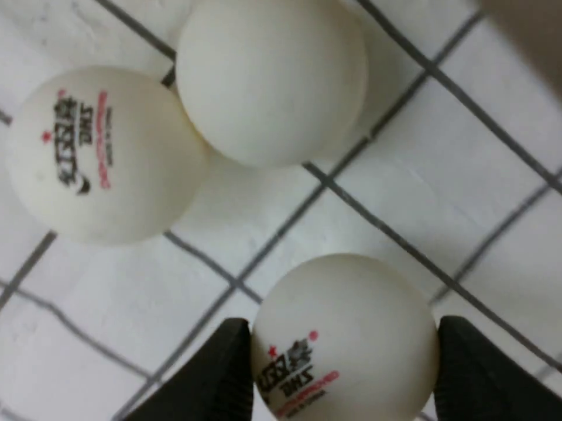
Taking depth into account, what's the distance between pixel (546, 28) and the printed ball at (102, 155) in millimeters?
Around 110mm.

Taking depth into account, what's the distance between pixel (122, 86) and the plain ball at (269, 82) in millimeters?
Around 30mm.

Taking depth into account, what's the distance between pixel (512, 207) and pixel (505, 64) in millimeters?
Around 40mm.

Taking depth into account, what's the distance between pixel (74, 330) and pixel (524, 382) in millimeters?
Around 126mm.

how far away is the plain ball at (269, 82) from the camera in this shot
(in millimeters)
103mm or so.

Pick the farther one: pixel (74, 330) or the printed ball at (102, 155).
Pixel (74, 330) is the more distant one.

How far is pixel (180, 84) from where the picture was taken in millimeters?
The depth is 114mm.

